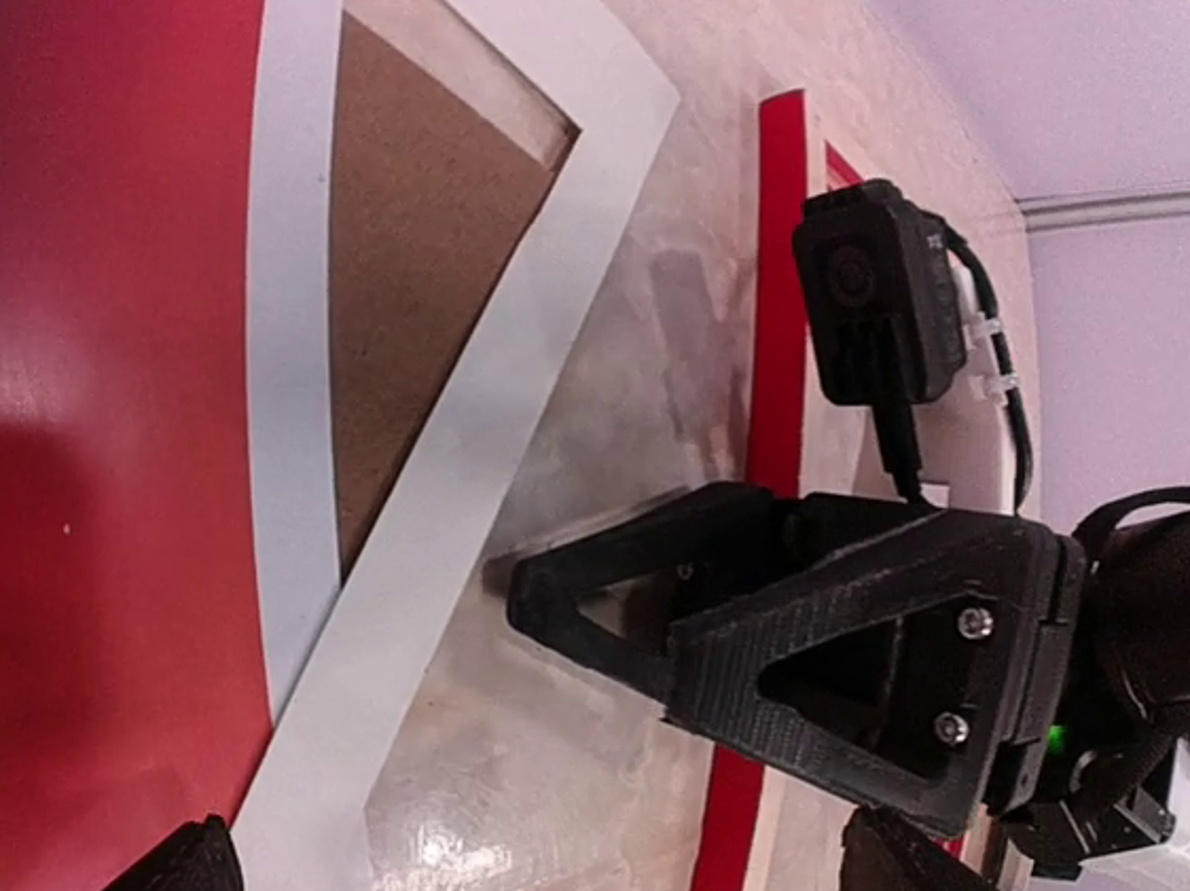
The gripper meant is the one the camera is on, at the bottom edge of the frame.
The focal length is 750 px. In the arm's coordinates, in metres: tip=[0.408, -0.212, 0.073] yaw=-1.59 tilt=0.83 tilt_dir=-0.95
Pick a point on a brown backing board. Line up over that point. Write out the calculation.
Brown backing board: pixel (437, 197)
Spot straight below the gripper: (324, 751)
Error right in the picture ≈ 0.029 m
Error up in the picture ≈ 0.119 m
Picture right, in the arm's axes = (cos(yaw), sin(yaw)) = (cos(-1.59), sin(-1.59)) = (-0.019, -1.000)
Picture up, in the arm's axes = (-sin(yaw), cos(yaw)) = (1.000, -0.019)
Move = error right × picture right + error up × picture up = 0.029 × (-0.019, -1.000) + 0.119 × (1.000, -0.019) = (0.118, -0.031) m
New position = tip + move = (0.408, -0.212) + (0.118, -0.031) = (0.526, -0.243) m
Distance to move = √(0.118² + (-0.031)²) = 0.122 m
Lined up to begin with (within 0.02 m)? 0.122 ≥ 0.02, so no
